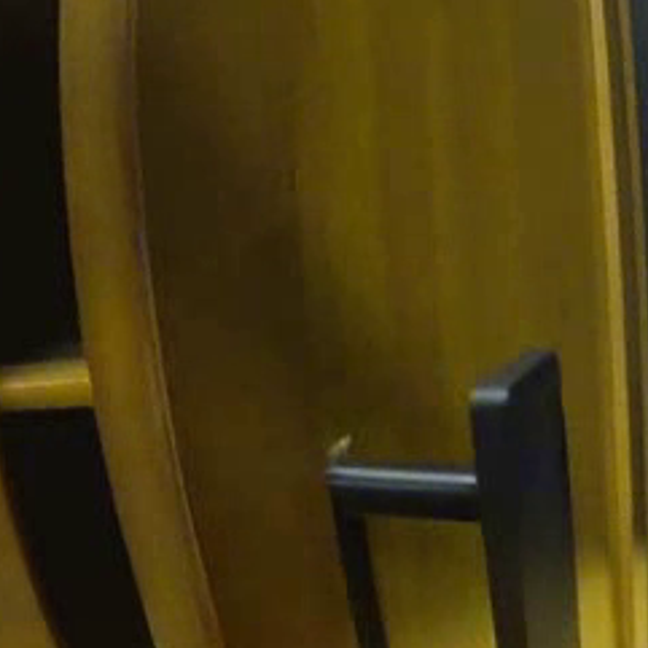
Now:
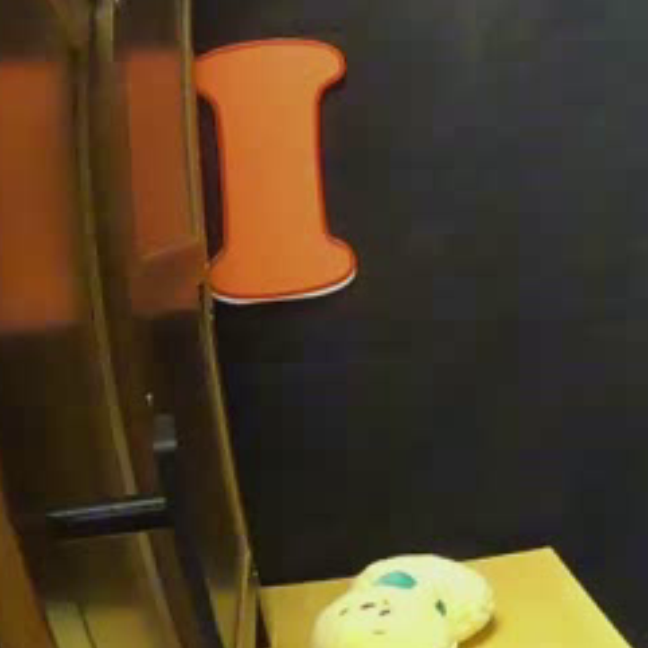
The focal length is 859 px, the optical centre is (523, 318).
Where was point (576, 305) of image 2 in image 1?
out of view
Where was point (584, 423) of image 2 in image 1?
out of view
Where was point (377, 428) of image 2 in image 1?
hidden
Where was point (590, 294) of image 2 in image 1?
out of view
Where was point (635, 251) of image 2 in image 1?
out of view
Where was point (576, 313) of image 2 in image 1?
out of view
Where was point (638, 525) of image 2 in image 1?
out of view
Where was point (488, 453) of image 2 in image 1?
out of view
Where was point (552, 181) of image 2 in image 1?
out of view
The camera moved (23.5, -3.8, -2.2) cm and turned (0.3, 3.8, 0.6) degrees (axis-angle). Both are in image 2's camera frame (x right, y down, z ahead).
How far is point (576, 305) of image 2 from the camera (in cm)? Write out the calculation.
Match in image 1: out of view, so can't triangulate
Estimated depth: about 103.1 cm
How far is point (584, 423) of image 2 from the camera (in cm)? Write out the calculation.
Match in image 1: out of view, so can't triangulate
Estimated depth: about 105.7 cm
